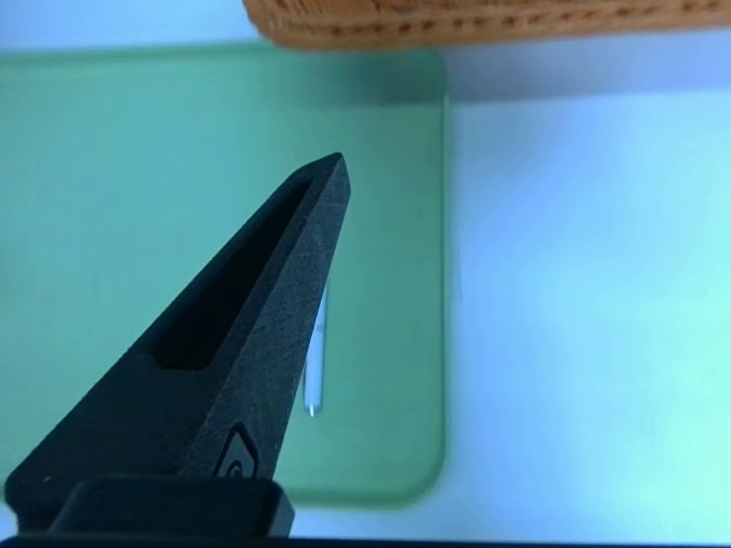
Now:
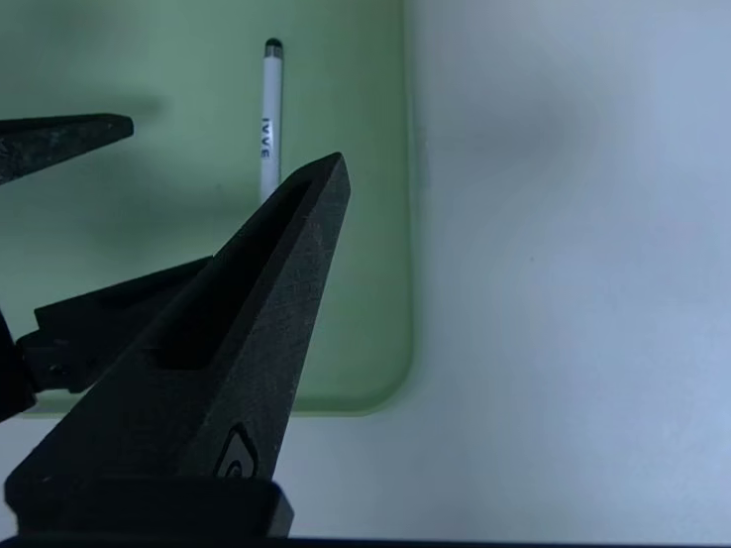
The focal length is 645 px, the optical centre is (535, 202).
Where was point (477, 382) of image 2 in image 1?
[500, 481]
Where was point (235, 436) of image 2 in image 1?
on the gripper
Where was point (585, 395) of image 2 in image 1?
[597, 497]
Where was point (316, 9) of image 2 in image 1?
[364, 141]
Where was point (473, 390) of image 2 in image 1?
[496, 490]
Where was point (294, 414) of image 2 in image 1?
[333, 508]
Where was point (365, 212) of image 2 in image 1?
[403, 325]
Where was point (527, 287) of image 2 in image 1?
[546, 397]
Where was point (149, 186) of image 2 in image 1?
hidden
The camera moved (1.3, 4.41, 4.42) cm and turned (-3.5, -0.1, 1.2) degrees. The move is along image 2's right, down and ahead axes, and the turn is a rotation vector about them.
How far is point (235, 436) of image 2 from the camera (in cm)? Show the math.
Same point in image 1: it moves with the camera, so can't triangulate
Depth ≈ 7.3 cm
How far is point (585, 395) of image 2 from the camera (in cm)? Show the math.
Same point in image 1: (597, 497)
Lens distortion: small
With the camera's turn undone = (597, 497) rotated by (3.5, 0.1, -1.2) degrees = (602, 449)
Disparity in y = 449 − 395 = 54 px
Pixels from centre = 449 − 202 = 247 px
Depth = (focal length × move down − pixels from centre × move ahead) / disparity = (645 × 4.41 − 247 × 4.42) / 54 = (2844.45 − 1091.74) / 54 = 1752.71 / 54 = 32.5 cm
